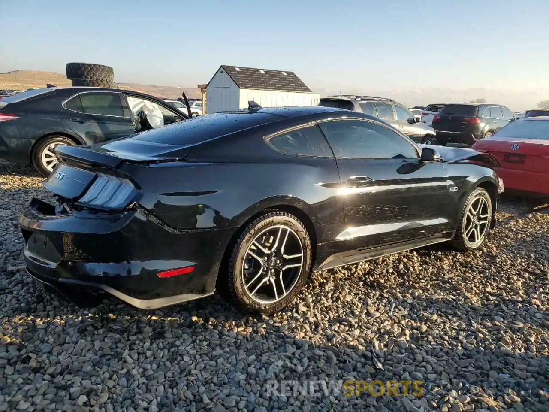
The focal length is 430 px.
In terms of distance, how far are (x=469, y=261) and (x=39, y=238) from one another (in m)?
3.90

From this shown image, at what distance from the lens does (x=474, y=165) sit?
181 inches

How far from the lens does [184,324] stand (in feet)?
9.65

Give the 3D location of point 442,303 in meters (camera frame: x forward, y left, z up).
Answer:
(3.44, -1.36, -0.79)

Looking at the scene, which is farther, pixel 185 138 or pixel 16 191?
pixel 16 191

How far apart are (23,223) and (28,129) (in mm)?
4537

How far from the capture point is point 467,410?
89.2 inches

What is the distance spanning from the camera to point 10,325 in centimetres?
279

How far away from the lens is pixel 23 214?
9.61 ft

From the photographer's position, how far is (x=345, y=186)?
3.32 metres

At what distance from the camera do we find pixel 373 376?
251 centimetres

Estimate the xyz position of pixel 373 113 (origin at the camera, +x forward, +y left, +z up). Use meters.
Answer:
(11.17, -2.61, 2.44)

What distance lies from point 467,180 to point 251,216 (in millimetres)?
2682

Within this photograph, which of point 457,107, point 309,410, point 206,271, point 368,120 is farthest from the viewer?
point 457,107

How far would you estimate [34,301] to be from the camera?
3.07 metres

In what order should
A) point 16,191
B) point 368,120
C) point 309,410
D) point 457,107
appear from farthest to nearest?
point 457,107 > point 16,191 > point 368,120 > point 309,410

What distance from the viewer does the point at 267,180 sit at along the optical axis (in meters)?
2.90

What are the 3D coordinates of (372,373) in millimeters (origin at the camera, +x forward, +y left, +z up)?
(2533, -583, -994)

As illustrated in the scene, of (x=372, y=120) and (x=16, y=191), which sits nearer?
(x=372, y=120)

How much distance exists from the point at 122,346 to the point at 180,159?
1223 mm

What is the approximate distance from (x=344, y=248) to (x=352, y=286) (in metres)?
0.45

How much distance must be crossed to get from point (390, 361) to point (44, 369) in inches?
80.2
